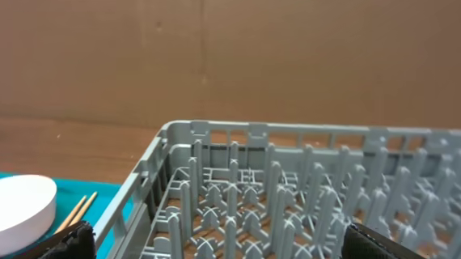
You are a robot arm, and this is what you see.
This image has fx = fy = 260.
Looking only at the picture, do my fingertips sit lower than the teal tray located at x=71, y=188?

yes

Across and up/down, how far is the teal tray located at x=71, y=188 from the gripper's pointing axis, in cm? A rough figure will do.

24 centimetres left, 18 centimetres down

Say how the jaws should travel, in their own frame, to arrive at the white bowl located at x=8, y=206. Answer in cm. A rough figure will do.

30 centimetres left, 17 centimetres down, 22 centimetres forward

